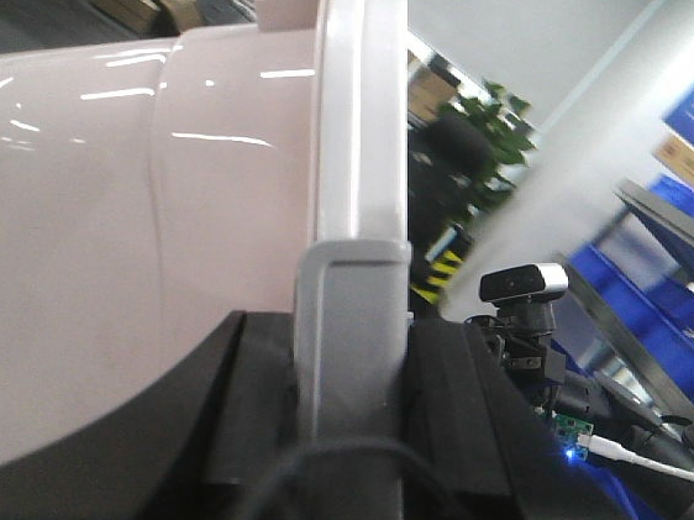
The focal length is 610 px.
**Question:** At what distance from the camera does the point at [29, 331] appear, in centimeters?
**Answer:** 19.0 cm.

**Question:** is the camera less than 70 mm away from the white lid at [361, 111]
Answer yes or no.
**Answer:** No.

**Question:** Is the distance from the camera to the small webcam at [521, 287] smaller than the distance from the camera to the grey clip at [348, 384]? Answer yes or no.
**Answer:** No.

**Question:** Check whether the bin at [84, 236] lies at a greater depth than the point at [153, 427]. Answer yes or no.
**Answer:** Yes.

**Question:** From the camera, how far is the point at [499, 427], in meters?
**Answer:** 0.086 m.

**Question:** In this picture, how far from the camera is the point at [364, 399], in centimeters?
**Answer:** 10.1 cm.

